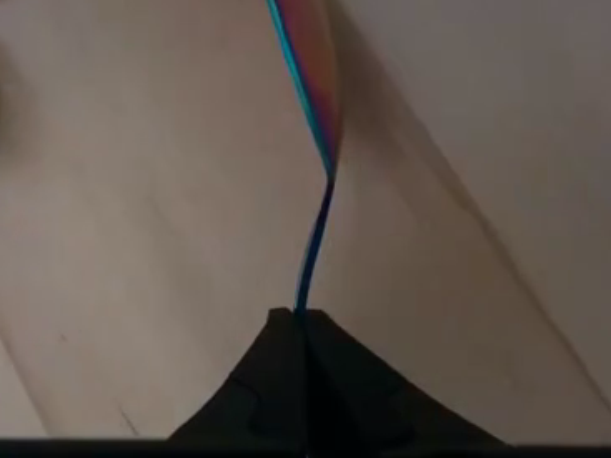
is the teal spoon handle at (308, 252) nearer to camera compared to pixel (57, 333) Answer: Yes
